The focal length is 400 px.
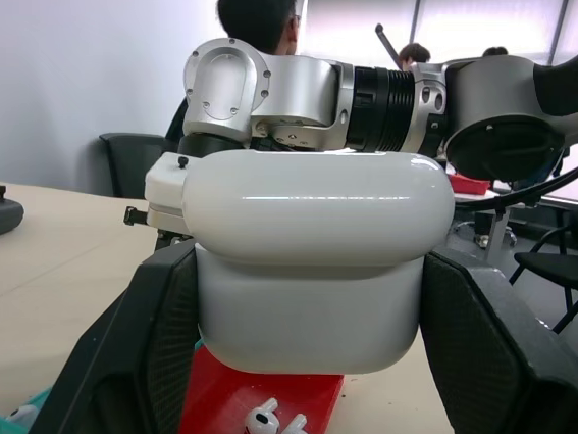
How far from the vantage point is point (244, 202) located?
76 millimetres

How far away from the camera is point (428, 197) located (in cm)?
7.7

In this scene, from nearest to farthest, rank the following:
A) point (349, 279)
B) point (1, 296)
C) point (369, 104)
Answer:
point (349, 279) < point (369, 104) < point (1, 296)

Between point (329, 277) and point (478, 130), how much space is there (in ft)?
0.729

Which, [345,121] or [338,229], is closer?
[338,229]

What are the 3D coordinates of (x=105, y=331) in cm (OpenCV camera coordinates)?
(-3.0, 1.8, 6.4)

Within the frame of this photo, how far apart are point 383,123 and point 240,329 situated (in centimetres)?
22.3

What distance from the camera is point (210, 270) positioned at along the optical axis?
8.7 centimetres

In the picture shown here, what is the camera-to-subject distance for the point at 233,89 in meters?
0.268

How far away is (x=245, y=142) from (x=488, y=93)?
0.161m

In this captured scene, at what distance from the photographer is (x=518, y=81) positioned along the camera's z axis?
0.846ft

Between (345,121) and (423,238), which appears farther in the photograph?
(345,121)

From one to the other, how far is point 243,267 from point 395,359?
4.0cm

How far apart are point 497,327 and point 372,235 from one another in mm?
26

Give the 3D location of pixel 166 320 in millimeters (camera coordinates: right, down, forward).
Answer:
(-21, 18, 69)

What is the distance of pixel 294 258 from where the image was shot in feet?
0.259

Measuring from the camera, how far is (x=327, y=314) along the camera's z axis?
0.278 feet

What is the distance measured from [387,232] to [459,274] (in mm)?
16

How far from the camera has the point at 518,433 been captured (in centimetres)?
6.1

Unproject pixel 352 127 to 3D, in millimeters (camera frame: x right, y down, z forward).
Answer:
(43, -62, 280)

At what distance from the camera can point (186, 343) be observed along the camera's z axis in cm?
8.0

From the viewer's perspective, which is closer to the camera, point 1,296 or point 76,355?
point 76,355

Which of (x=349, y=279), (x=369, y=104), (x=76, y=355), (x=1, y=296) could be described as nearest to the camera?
(x=76, y=355)
